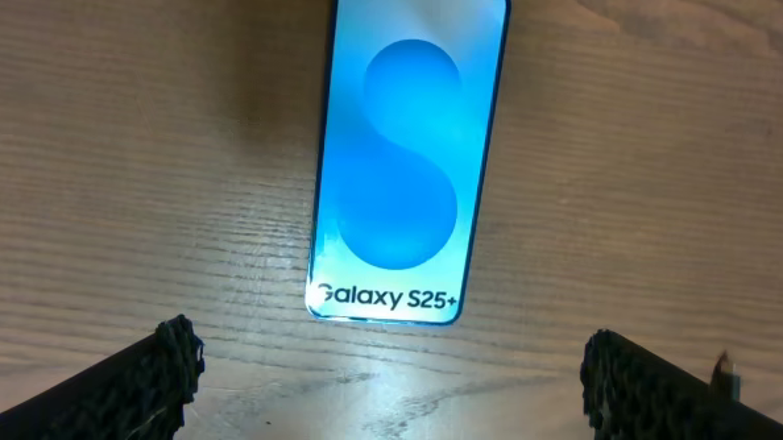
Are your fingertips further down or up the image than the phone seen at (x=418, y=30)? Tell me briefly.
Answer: In the image, the fingertips appear further down.
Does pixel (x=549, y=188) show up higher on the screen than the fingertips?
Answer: Yes.
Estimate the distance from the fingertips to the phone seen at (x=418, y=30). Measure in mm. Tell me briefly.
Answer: About 137 millimeters from the phone seen at (x=418, y=30).
